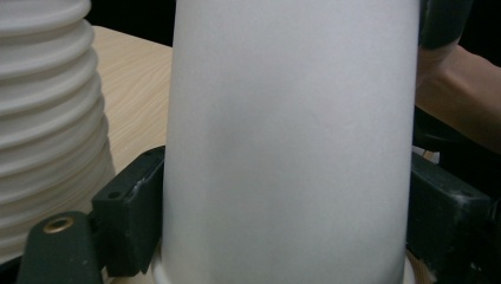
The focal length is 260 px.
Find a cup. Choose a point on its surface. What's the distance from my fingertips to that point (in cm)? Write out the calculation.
Where the fingertips would meet: pixel (272, 159), depth: about 11.4 cm
Cup: pixel (290, 118), depth: about 5.4 cm
Forward = object depth - fingertip depth = 5.4 - 11.4 = -6.0 cm
Right of the fingertips: about -0.1 cm
Down from the fingertips: about -1.2 cm
Straight-line distance = sqrt(forward^2 + right^2 + down^2) = sqrt((-6.0)^2 + (-0.1)^2 + (-1.2)^2) = 6.1 cm
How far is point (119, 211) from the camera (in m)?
0.061
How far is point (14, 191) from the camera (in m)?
0.097
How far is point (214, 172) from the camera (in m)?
0.061
